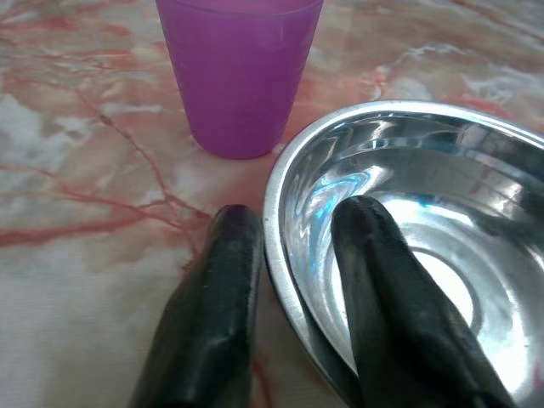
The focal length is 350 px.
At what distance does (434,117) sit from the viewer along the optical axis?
0.15m

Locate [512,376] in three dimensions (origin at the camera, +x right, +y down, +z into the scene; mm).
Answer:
(87, 62, 126)

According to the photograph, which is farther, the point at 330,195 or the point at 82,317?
the point at 330,195

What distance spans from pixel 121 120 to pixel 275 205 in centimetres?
13.8

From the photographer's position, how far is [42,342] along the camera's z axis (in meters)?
0.12

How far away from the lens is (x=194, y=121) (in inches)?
7.02

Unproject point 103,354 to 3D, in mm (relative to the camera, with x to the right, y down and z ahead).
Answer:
(-58, 50, 117)

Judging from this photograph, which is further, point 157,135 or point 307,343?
point 157,135

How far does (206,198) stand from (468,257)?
0.13 metres

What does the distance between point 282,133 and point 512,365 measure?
0.15m

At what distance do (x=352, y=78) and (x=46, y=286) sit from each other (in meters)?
0.23

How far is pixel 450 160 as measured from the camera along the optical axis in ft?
0.53

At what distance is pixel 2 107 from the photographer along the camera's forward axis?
7.88 inches

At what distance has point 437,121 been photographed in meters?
0.15

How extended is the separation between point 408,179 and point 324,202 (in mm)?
47

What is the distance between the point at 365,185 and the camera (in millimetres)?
165

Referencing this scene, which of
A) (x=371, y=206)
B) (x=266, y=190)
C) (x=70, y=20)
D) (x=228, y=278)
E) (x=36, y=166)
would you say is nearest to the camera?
(x=228, y=278)

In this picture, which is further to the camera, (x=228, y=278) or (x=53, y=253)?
(x=53, y=253)

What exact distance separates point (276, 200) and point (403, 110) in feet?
0.26

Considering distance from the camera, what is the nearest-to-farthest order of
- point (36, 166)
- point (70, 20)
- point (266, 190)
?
point (266, 190), point (36, 166), point (70, 20)

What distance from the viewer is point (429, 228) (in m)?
0.17

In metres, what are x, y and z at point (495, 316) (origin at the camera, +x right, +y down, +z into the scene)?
(0.092, 0.045, 0.142)

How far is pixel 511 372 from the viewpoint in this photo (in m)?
0.13
